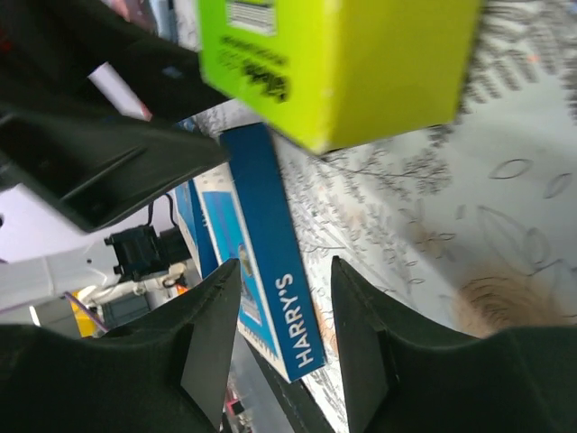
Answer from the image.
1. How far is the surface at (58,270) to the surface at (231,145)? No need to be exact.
about 40 cm
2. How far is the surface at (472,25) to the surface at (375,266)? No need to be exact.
about 12 cm
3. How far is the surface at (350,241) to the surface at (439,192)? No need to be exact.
about 7 cm
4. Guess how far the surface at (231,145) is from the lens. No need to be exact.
about 23 cm
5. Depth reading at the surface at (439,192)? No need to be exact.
about 13 cm
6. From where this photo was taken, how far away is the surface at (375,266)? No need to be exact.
about 18 cm
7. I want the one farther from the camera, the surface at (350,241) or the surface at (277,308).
the surface at (277,308)
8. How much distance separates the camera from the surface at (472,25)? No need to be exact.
about 10 cm
